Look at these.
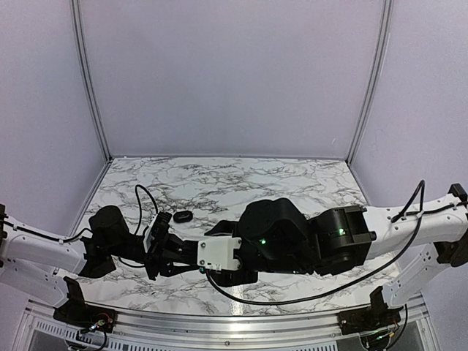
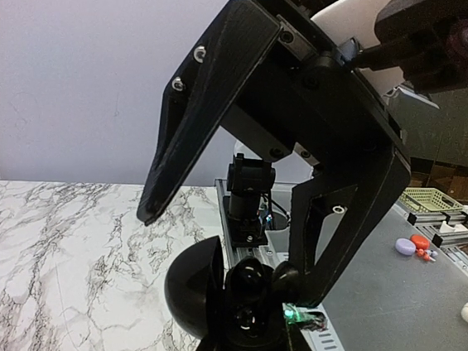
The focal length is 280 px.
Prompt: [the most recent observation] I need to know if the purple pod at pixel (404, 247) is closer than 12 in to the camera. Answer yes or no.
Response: No.

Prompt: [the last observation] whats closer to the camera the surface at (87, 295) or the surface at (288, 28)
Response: The surface at (288, 28).

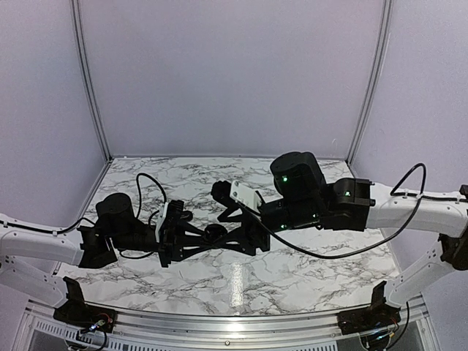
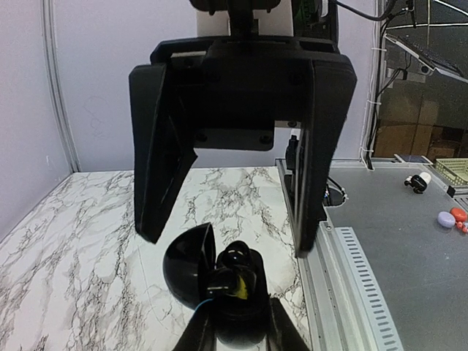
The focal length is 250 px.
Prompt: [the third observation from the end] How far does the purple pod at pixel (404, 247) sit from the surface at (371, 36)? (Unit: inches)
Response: 21.2 in.

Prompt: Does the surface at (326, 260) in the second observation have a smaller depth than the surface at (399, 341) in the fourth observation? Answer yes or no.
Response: Yes.

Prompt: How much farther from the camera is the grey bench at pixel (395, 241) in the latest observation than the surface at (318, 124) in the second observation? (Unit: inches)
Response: 11.0 in.

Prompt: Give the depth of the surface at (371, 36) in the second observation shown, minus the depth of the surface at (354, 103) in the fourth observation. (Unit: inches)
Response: -21.9 in.

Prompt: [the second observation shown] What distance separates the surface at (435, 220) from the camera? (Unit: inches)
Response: 25.8 in.

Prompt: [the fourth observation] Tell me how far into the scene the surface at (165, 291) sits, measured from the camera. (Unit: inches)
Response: 13.6 in.

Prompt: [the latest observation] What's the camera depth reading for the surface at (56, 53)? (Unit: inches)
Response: 23.6 in.

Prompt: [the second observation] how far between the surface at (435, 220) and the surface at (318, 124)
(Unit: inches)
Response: 30.2 in.

